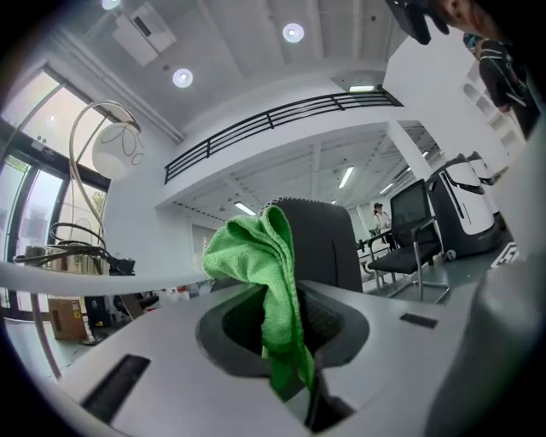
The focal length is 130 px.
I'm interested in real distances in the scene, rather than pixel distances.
How far are the point at (272,123) and the point at (324,155) from each other?

around 1.42 meters

Need depth of the point at (248,151) from the camera.

around 2.09 meters

depth of the point at (171,118)

around 2.56 meters

